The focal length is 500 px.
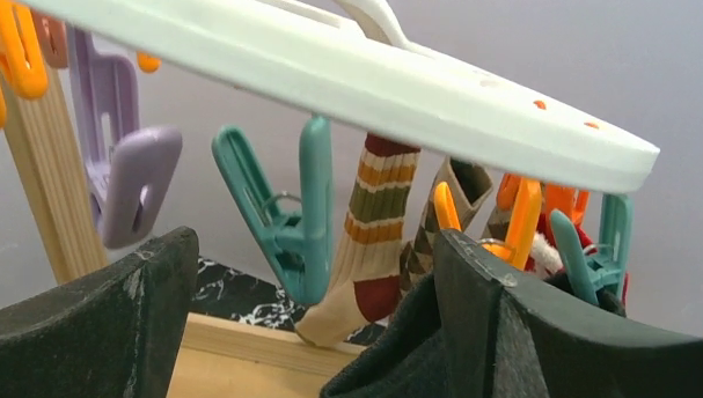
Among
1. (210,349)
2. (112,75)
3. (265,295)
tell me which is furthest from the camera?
(265,295)

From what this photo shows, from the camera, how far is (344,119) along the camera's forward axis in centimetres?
10.5

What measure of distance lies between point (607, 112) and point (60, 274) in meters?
0.52

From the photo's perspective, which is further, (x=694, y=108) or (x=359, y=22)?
(x=694, y=108)

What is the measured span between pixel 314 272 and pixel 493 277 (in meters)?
0.06

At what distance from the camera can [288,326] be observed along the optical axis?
0.70 m

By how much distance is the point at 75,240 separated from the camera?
1.293 feet

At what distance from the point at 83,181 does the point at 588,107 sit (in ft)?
1.54

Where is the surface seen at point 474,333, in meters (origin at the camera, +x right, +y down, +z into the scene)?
(0.026, 0.028, 0.107)

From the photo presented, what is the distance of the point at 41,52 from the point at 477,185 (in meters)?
0.28

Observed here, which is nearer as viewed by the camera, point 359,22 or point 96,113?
point 96,113

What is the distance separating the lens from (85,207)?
0.40 meters

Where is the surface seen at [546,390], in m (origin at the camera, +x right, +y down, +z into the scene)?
(0.028, 0.027, 0.072)

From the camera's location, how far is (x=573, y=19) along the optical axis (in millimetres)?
475

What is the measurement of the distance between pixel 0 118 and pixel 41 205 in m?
0.21

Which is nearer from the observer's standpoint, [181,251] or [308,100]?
[308,100]

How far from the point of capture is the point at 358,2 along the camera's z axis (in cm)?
25.2

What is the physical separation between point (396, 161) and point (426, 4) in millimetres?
193

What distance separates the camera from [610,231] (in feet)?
0.69

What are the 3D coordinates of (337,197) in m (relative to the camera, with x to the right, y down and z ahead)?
(-0.019, -0.003, 0.670)

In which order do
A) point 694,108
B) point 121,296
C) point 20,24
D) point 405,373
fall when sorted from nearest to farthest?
point 121,296 → point 405,373 → point 20,24 → point 694,108

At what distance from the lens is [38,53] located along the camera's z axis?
224 millimetres

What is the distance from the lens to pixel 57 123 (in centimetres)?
35.0
